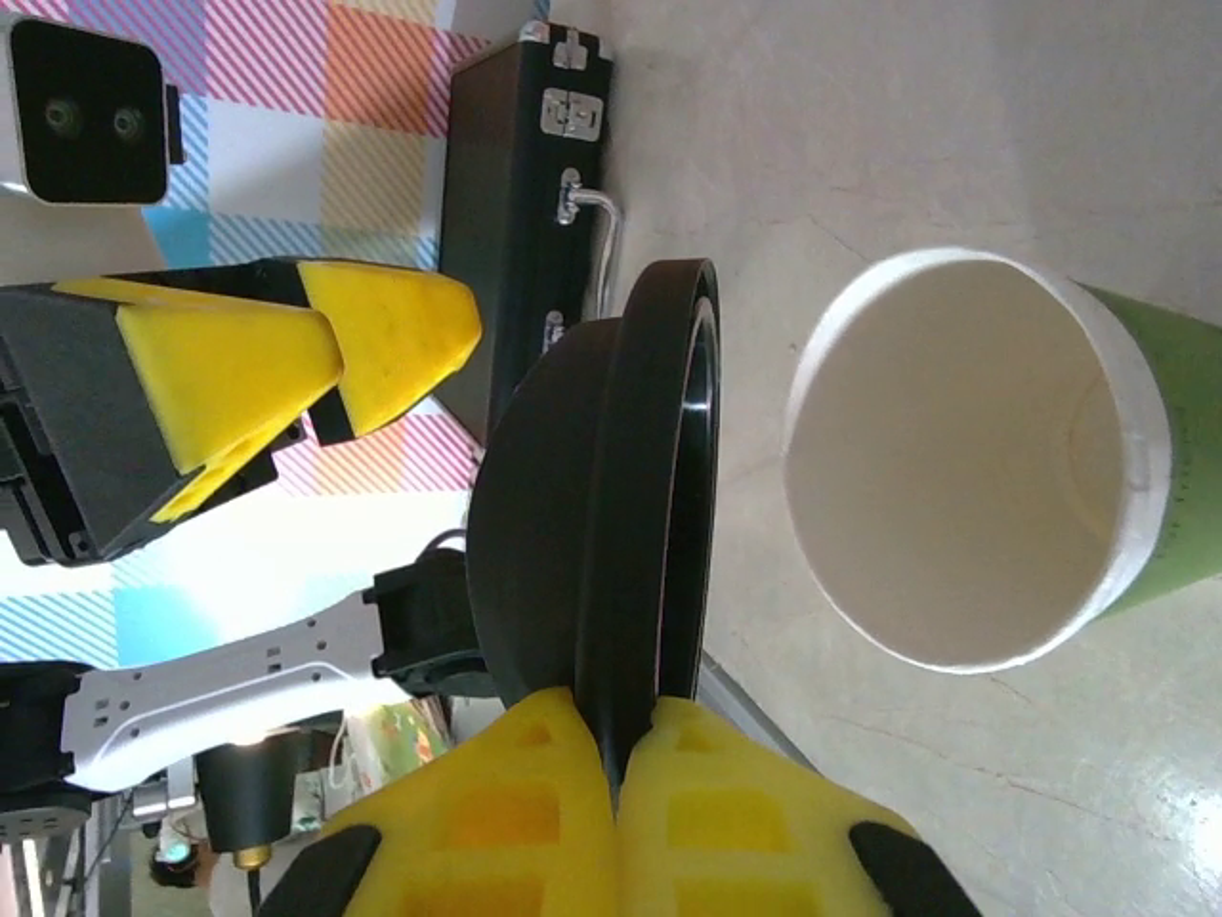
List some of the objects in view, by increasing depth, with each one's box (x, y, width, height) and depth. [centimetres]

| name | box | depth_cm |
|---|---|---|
| green paper cup | [785, 248, 437, 424] | 22.4 |
| black case | [435, 23, 178, 420] | 48.1 |

